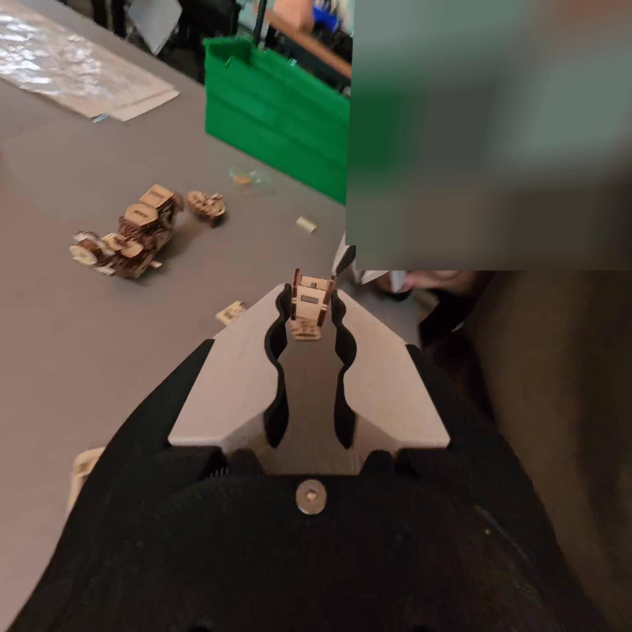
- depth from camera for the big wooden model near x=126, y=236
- 7.7 inches
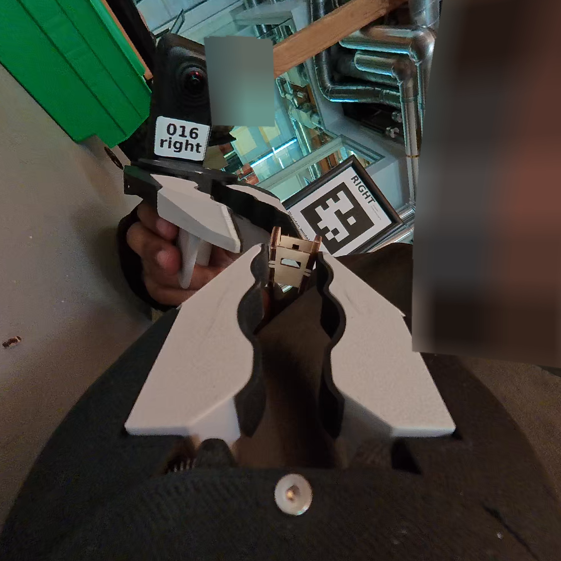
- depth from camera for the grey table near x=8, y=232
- 7.5 inches
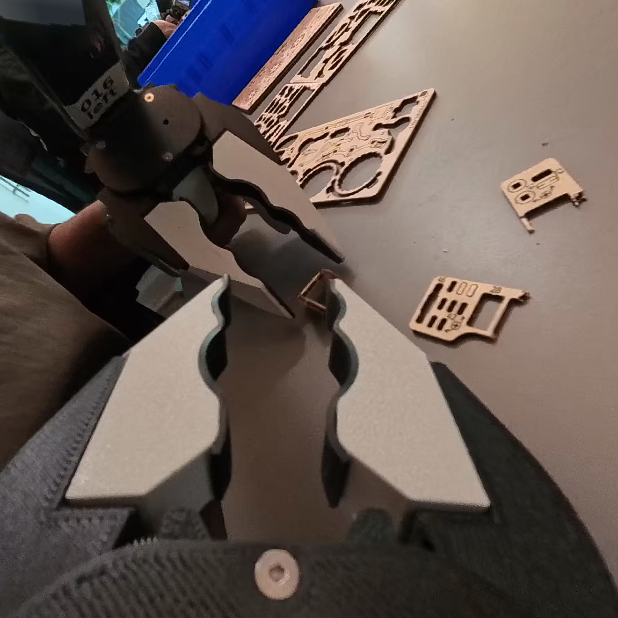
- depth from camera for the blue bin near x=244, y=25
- 20.4 inches
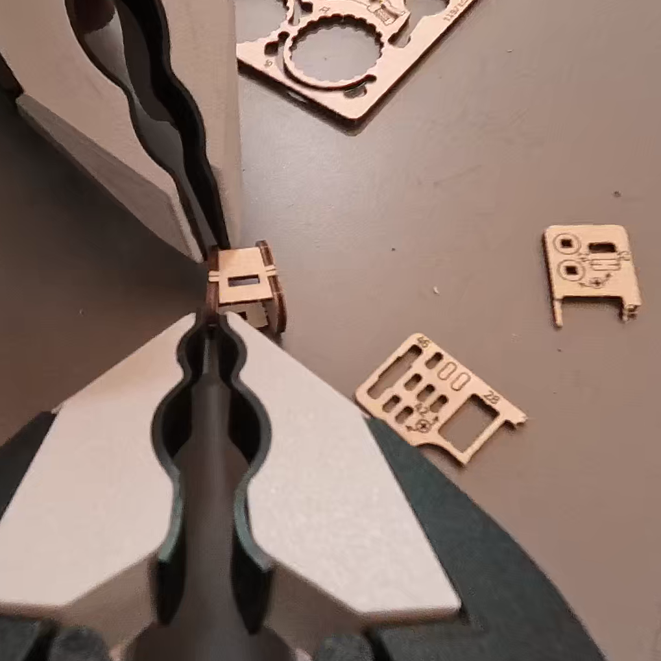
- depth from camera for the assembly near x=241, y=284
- 6.0 inches
